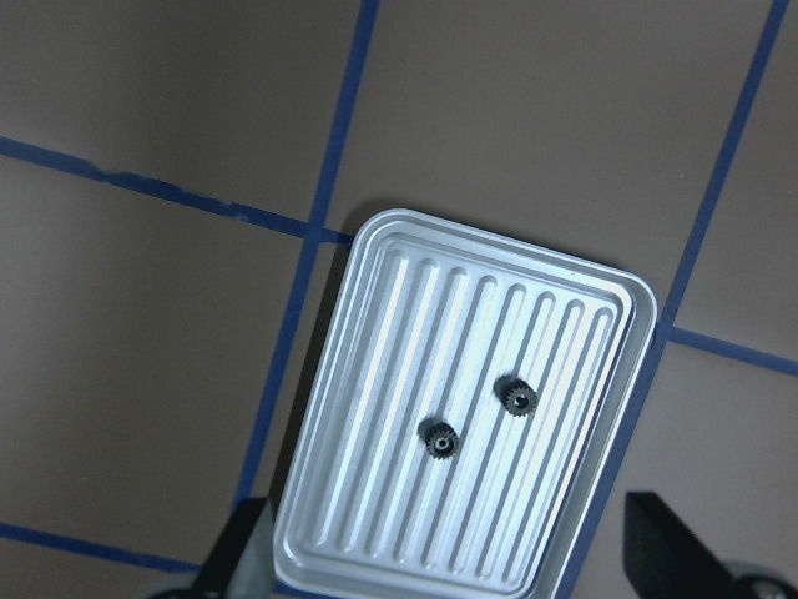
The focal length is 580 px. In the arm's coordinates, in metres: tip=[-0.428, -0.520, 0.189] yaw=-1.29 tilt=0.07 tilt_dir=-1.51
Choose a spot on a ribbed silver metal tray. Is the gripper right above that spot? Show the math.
Ribbed silver metal tray: pixel (399, 312)
Spot straight below the gripper: (396, 348)
Error right in the picture ≈ 0.003 m
Error up in the picture ≈ 0.023 m
Picture right, in the arm's axes = (cos(yaw), sin(yaw)) = (cos(-1.29), sin(-1.29)) = (0.277, -0.961)
Picture up, in the arm's axes = (-sin(yaw), cos(yaw)) = (0.961, 0.277)
Move = error right × picture right + error up × picture up = 0.003 × (0.277, -0.961) + 0.023 × (0.961, 0.277) = (0.023, 0.003) m
Target = tip + move = (-0.428, -0.520) + (0.023, 0.003) = (-0.405, -0.517) m
Distance to move = √(0.023² + 0.003²) = 0.023 m
Lined up (within 0.02 m)? 0.023 ≥ 0.02, so no
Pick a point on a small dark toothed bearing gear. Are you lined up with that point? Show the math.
Small dark toothed bearing gear: pixel (440, 441)
Spot straight below the gripper: (396, 348)
Error right in the picture ≈ 0.027 m
Error up in the picture ≈ -0.064 m
Picture right, in the arm's axes = (cos(yaw), sin(yaw)) = (cos(-1.29), sin(-1.29)) = (0.277, -0.961)
Picture up, in the arm's axes = (-sin(yaw), cos(yaw)) = (0.961, 0.277)
Move = error right × picture right + error up × picture up = 0.027 × (0.277, -0.961) + (-0.064) × (0.961, 0.277) = (-0.054, -0.044) m
Target = tip + move = (-0.428, -0.520) + (-0.054, -0.044) = (-0.482, -0.564) m
Distance to move = √((-0.054)² + (-0.044)²) = 0.070 m
Lined up (within 0.02 m)? 0.070 ≥ 0.02, so no
